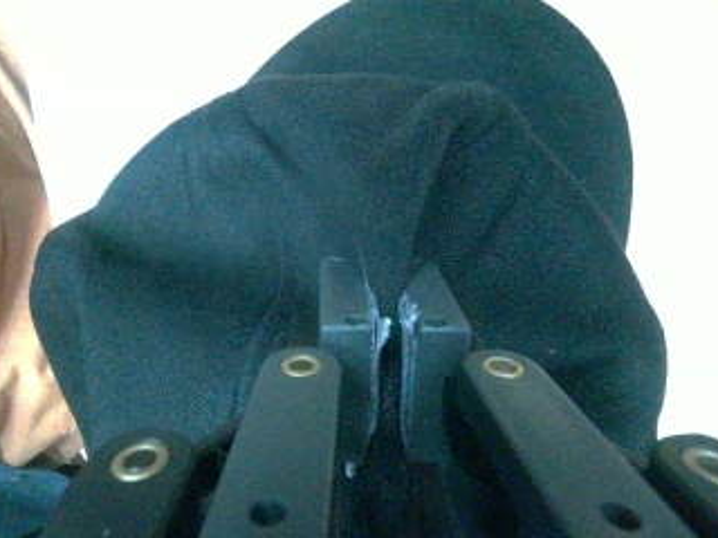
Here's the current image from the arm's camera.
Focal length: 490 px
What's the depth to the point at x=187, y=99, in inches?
Around 11.2in

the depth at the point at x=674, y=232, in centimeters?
Around 30.7cm

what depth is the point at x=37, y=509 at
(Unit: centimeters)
Around 36.0cm

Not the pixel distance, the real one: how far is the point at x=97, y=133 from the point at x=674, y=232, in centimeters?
Around 35.2cm

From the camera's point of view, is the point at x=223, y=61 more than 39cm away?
Nope

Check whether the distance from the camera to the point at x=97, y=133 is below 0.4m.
Yep

